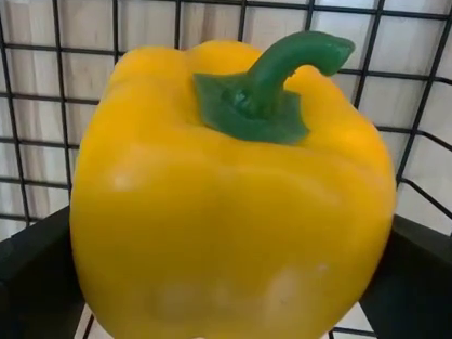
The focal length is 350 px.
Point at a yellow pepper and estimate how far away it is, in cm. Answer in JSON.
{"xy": [233, 204], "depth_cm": 6.4}
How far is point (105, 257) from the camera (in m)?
0.071
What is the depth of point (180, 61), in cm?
8.6
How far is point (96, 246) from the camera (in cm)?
7.0
